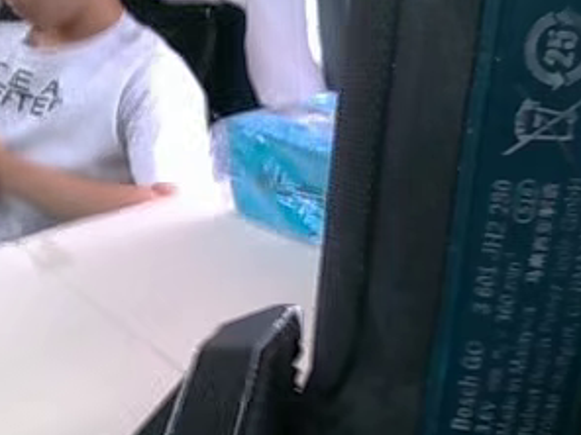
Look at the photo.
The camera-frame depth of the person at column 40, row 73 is 1.163m.
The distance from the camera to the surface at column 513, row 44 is 0.063m.
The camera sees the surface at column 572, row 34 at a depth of 0.062m.
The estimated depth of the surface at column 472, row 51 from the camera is 0.063m.
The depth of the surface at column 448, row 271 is 0.066m.
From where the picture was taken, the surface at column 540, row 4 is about 0.062m away.
